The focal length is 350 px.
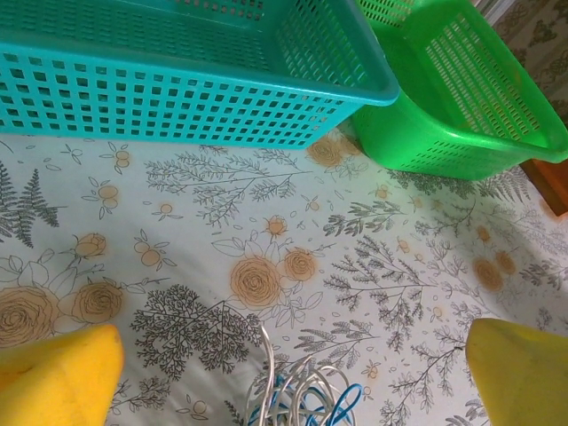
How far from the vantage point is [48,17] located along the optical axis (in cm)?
31.6

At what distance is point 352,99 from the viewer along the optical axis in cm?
25.3

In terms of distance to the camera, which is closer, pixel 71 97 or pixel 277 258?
pixel 71 97

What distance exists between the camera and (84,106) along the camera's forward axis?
232 millimetres

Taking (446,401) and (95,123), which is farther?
(446,401)

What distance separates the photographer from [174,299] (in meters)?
0.233

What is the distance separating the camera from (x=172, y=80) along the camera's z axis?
0.219 metres

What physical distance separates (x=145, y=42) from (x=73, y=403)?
1.184 ft

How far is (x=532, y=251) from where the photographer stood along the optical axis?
0.421m

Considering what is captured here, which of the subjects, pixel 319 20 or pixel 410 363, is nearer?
pixel 410 363

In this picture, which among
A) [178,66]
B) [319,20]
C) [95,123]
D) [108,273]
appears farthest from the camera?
[319,20]

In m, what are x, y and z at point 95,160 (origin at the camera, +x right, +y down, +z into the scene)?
(-0.147, -0.041, 0.264)

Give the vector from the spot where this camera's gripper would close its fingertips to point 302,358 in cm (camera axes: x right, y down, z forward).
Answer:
(0.9, 6.8, 15.1)

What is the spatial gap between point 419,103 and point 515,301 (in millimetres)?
292

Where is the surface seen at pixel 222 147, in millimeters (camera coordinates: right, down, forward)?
(-60, -61, 319)

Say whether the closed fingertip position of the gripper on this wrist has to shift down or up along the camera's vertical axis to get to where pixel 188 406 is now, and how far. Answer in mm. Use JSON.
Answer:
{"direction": "down", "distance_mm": 81}

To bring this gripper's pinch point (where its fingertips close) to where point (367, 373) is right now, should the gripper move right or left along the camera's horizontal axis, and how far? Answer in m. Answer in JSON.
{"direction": "right", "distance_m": 0.059}

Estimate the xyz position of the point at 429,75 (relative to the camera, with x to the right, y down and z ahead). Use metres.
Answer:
(0.231, -0.223, 0.555)

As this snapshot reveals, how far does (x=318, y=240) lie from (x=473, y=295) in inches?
6.81

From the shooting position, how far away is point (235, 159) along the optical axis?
1.043 feet

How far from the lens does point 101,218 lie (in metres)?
0.242

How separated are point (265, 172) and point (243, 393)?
0.185 m

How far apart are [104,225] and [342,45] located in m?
0.266

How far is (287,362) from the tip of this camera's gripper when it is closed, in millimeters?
161

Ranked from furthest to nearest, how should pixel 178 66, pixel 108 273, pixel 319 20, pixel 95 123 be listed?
1. pixel 319 20
2. pixel 95 123
3. pixel 108 273
4. pixel 178 66

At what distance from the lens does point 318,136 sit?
0.327m

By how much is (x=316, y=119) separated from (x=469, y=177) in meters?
0.249
